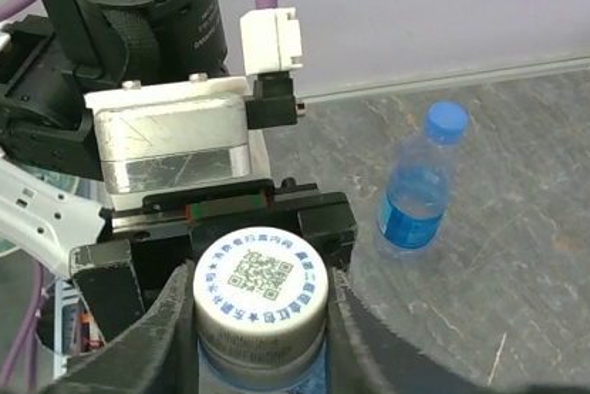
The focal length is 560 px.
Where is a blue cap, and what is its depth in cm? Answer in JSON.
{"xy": [445, 120], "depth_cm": 45.1}
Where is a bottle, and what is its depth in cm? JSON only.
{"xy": [417, 194], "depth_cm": 51.1}
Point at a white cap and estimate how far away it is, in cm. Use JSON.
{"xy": [259, 289], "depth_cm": 12.2}
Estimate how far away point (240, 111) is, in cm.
15.7
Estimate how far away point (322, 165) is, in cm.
70.2
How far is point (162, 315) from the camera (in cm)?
11.0
